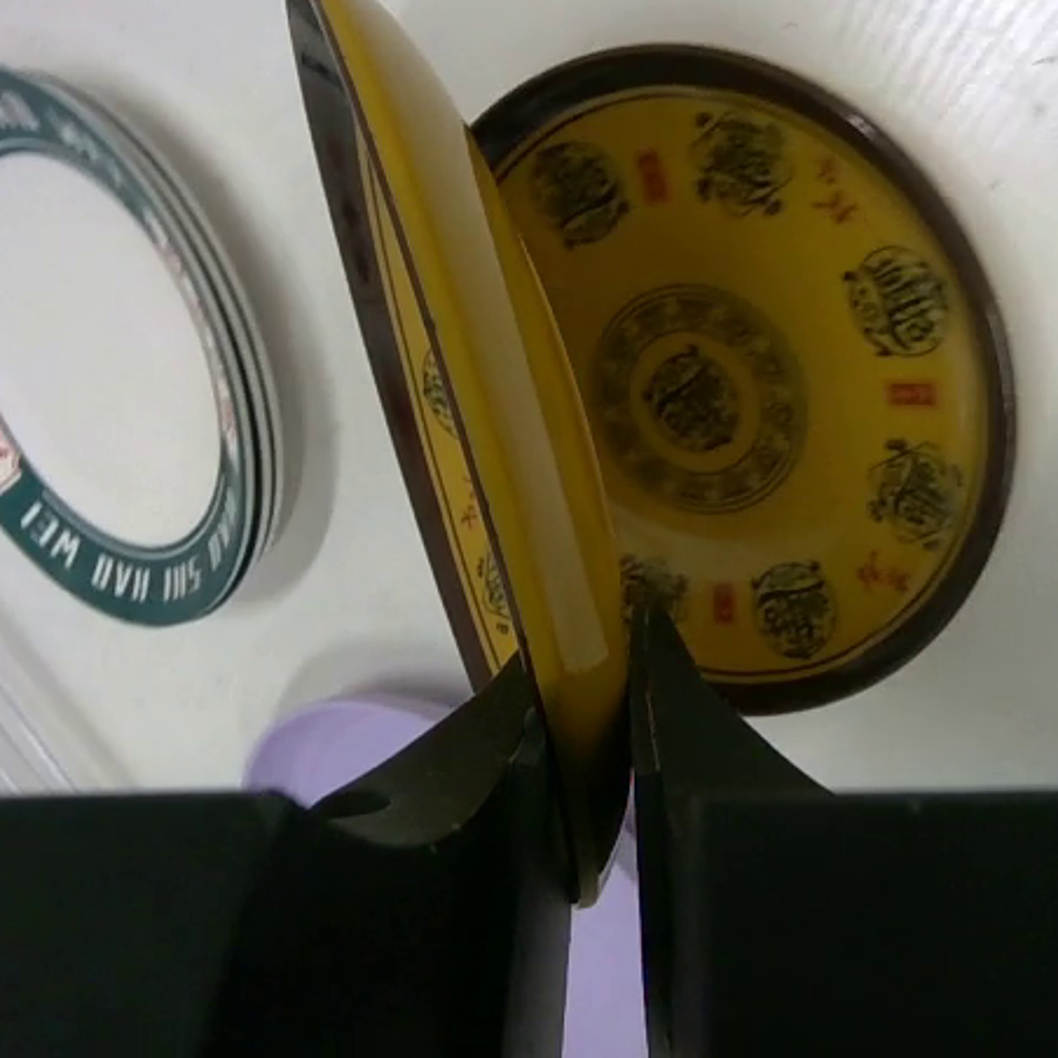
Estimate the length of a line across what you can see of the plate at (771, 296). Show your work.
Physical size: about 13.6 cm
Edge pixels: (680, 47), (884, 674)
Size in the image = sqrt((884 - 680)^2 + (674 - 47)^2) = 659 px
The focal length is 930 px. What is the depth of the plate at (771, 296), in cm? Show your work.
Distance from the camera = focal length * physical size / size in the image = 930 * 13.6 / 659 = 19.2 cm
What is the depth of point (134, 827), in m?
0.033
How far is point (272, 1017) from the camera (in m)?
0.030
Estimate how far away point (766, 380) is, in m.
0.202
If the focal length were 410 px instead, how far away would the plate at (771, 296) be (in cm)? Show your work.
Distance from the camera = focal length * physical size / size in the image = 410 * 13.6 / 659 = 8.5 cm
